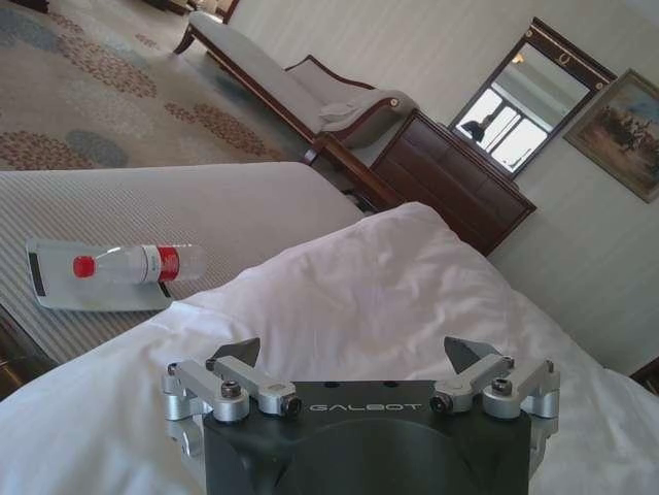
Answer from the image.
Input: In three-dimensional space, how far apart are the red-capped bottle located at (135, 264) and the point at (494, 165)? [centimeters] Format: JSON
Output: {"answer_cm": 324.4}
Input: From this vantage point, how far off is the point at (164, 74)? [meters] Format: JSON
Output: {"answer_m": 2.813}
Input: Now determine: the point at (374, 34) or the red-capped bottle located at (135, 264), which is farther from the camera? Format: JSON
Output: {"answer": "point at (374, 34)"}
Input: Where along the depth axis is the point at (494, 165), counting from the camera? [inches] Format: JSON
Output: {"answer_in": 131.0}
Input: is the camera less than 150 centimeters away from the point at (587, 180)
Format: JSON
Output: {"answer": false}
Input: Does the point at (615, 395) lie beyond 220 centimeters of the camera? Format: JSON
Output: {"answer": false}
